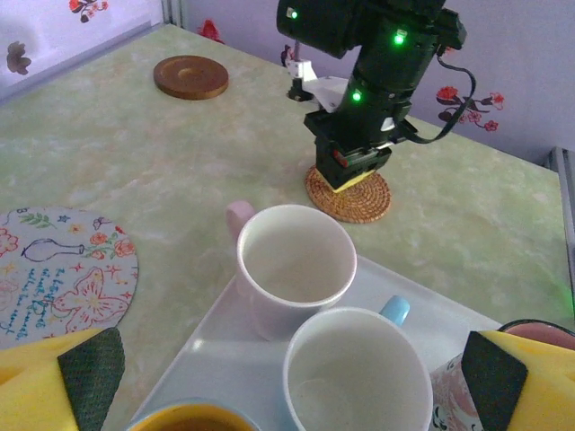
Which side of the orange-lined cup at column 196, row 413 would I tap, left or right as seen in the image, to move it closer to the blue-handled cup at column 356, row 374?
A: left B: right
A
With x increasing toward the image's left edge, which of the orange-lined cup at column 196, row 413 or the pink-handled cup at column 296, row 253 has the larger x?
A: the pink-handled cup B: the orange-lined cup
B
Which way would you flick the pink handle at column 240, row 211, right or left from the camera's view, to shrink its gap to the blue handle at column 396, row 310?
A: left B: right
B
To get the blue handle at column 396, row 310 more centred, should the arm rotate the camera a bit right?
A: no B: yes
B
